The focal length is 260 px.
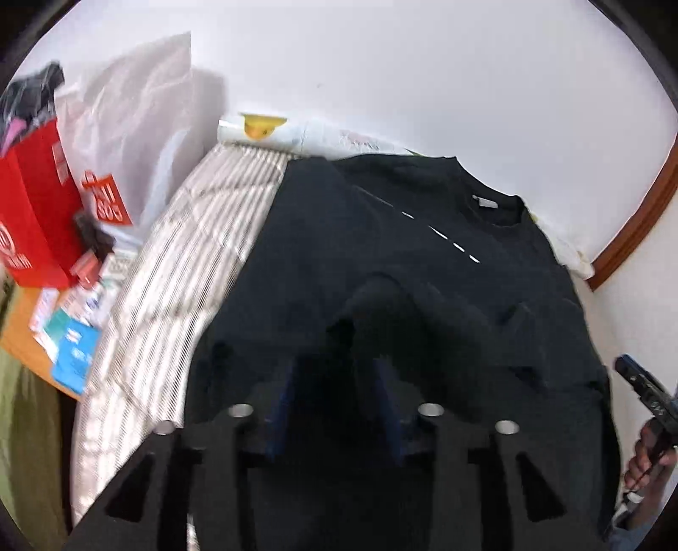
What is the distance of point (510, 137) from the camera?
30.2 centimetres

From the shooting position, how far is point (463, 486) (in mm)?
47

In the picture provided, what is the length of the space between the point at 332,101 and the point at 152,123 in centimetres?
24.2

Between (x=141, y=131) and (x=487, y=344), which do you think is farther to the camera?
(x=141, y=131)

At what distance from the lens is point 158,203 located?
0.922 feet

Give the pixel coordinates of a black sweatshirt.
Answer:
(382, 263)

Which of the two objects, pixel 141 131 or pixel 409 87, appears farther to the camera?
pixel 409 87

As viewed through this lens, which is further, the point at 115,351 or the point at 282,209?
the point at 282,209

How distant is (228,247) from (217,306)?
0.055 m

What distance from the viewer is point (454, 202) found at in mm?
316

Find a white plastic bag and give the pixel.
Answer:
(131, 140)

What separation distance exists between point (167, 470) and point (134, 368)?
0.112m

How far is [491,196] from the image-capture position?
332 mm

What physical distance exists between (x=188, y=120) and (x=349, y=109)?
22.4 centimetres

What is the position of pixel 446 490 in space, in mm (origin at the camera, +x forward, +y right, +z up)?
(46, 28, -48)

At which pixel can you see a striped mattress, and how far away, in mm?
[178,271], 173 mm

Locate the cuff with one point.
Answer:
[373,310]

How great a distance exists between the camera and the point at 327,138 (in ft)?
0.959

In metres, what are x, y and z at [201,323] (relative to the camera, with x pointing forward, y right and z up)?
(0.158, -0.089, -0.020)

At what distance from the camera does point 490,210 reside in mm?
333

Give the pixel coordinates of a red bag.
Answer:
(38, 221)

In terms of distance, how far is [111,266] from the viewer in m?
0.294
